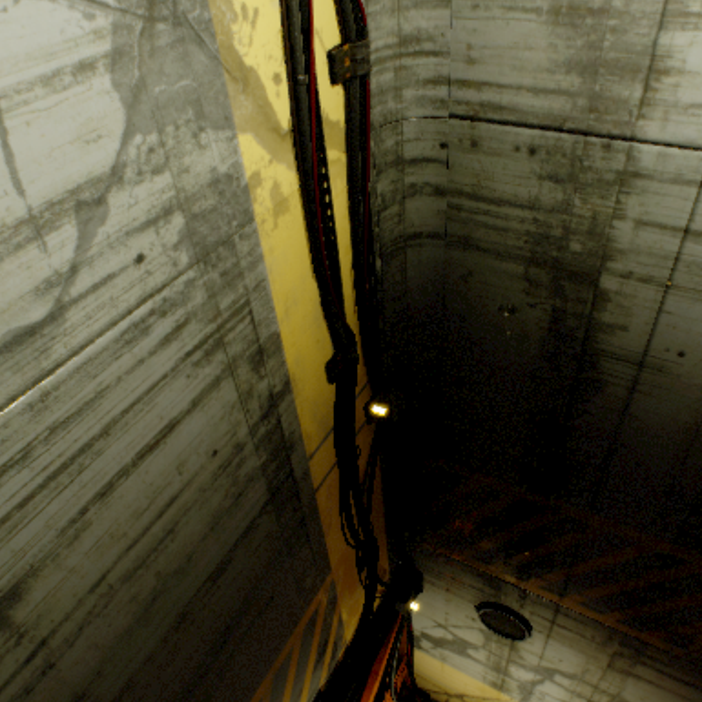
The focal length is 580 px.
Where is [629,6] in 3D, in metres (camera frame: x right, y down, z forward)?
(1.59, -1.96, 3.30)

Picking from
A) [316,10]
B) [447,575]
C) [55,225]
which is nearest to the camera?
[55,225]

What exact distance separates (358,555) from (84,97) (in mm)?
5259

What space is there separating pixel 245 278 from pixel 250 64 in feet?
3.57

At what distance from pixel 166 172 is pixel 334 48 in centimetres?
148

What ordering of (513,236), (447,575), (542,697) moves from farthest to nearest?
1. (542,697)
2. (447,575)
3. (513,236)

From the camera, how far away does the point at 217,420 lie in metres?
3.51

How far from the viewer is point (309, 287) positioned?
13.1 feet

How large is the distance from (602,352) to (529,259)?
1017 mm

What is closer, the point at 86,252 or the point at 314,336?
the point at 86,252

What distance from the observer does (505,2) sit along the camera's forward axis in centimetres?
362

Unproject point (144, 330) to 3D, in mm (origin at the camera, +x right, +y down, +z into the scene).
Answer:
(-968, -91, 2824)

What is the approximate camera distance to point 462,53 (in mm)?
3936

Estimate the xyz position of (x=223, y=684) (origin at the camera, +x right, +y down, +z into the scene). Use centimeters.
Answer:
(-98, 258, 449)

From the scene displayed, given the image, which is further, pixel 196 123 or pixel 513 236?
pixel 513 236

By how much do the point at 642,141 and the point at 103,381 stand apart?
3.47 m

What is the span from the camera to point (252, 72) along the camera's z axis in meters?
2.98

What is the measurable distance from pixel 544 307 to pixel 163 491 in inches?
129

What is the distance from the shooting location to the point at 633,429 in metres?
5.08

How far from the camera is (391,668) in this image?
10.2 meters

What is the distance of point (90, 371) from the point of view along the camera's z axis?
2.61 metres

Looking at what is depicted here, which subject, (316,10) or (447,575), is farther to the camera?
(447,575)

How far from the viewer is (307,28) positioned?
3.14 m
